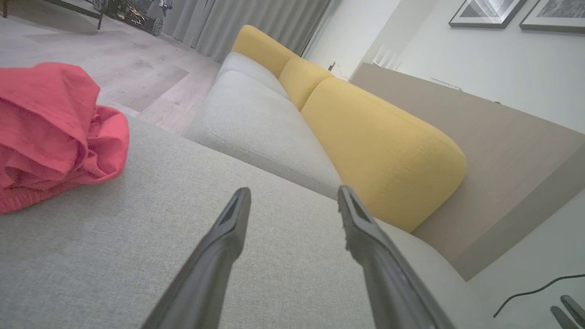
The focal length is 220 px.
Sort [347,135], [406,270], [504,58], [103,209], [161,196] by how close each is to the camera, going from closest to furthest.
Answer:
[406,270] → [103,209] → [161,196] → [347,135] → [504,58]

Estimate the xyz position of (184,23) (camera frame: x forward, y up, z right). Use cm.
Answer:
(305.8, 211.3, -151.9)

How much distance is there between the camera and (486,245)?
75.8 centimetres

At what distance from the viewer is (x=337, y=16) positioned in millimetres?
2727

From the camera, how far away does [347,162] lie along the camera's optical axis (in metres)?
0.956

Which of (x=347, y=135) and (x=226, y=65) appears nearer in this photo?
(x=347, y=135)

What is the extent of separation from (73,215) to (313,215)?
1.127ft

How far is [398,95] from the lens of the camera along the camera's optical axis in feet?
4.328

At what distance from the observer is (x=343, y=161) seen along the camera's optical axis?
3.228ft

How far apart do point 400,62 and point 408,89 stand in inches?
31.08

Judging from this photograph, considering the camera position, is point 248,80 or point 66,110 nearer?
point 66,110

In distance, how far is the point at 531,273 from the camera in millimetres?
737

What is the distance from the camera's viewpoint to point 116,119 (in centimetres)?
25.8

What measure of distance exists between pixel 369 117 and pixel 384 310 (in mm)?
984

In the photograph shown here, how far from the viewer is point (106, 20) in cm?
206.1

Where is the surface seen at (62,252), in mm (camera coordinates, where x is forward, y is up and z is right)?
(181, -67, -198)

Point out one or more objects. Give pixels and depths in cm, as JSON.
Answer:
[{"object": "garment", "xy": [50, 132], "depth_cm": 17.6}]

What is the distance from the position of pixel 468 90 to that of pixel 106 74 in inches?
82.40
